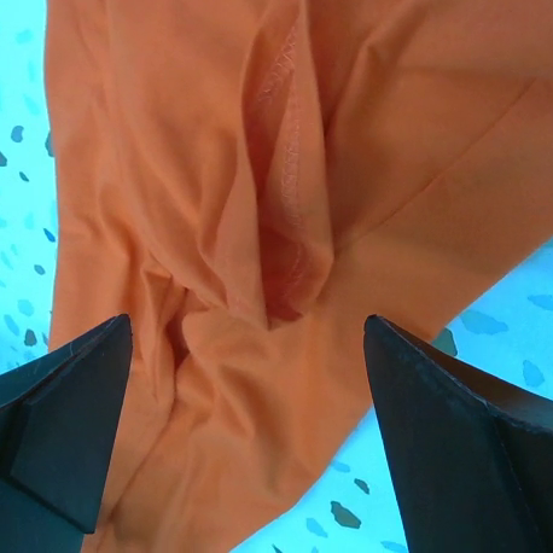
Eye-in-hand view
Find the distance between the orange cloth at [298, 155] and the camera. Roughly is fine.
roughly 16 centimeters
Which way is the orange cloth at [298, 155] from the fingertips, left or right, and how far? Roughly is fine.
right 2 centimeters
